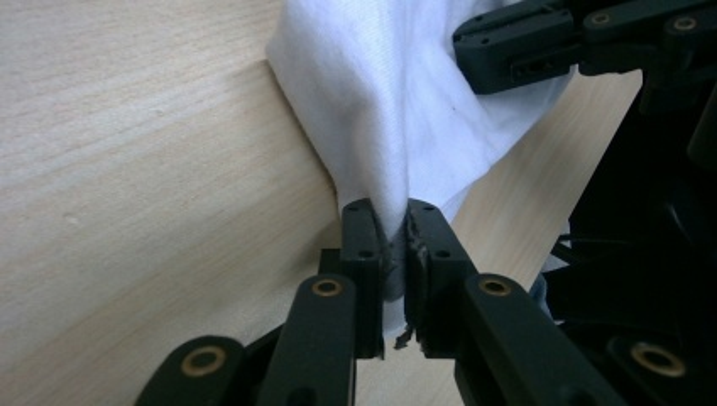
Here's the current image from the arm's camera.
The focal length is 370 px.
> how far away is the spot at (4,173) from the camera in this shot
[A] 4.3 centimetres
[B] 12.2 centimetres
[C] 7.2 centimetres
[C]
> how far away is the white sock at (398,109) from the camera in this shot
[A] 5.5 centimetres
[B] 8.9 centimetres
[C] 2.1 centimetres
[D] 3.4 centimetres
[B]
> how far away is the spot at (308,102) from the camera in this shot
[A] 9.1 centimetres
[B] 4.7 centimetres
[A]
> how far away is the spot at (168,339) from the camera in this shot
[A] 5.6 centimetres
[B] 13.2 centimetres
[C] 8.6 centimetres
[C]
> how far away is the spot at (393,107) from the camera in this shot
[A] 4.7 centimetres
[B] 8.8 centimetres
[B]
> how far away is the spot at (127,126) from the camera in this shot
[A] 20.5 centimetres
[B] 5.6 centimetres
[C] 13.3 centimetres
[D] 8.6 centimetres
[D]
> Depth estimate for the spot at (156,146), please.
[A] 1.4 centimetres
[B] 9.0 centimetres
[C] 4.8 centimetres
[D] 2.6 centimetres
[B]
> distance from camera to the spot at (631,41)?
[A] 23.5 centimetres
[B] 12.3 centimetres
[B]
